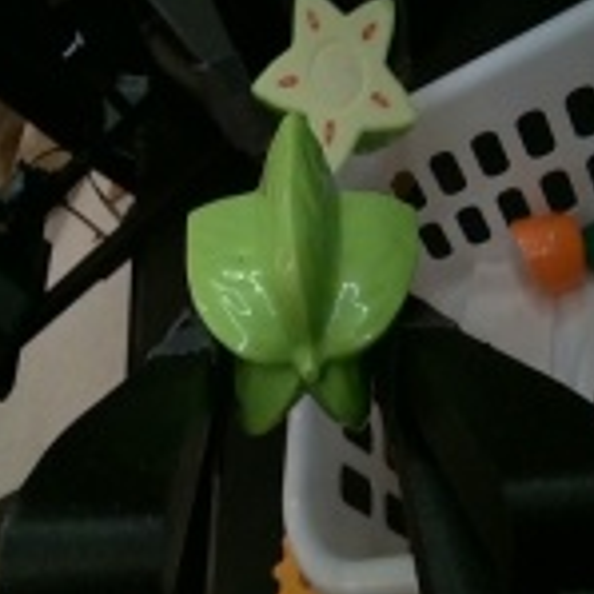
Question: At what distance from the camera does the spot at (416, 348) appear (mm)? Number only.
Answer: 108

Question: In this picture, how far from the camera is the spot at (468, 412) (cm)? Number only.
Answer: 9.0

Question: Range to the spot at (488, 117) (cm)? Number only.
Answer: 33.3

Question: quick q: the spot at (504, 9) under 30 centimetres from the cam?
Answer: nope

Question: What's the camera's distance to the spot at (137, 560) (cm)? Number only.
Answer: 7.2

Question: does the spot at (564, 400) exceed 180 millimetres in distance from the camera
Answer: nope

